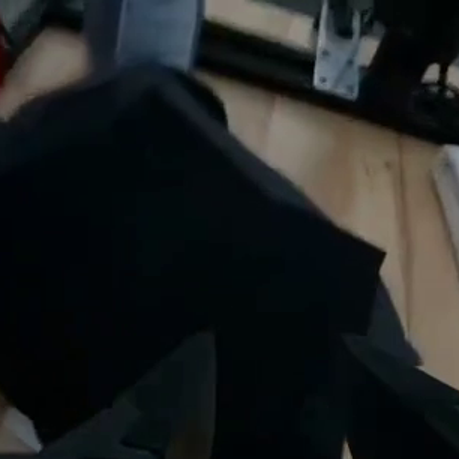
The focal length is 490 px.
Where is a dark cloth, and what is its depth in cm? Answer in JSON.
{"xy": [128, 237], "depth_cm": 31.8}
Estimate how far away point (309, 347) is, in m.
0.308
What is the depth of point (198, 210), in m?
0.336
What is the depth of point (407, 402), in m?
0.072
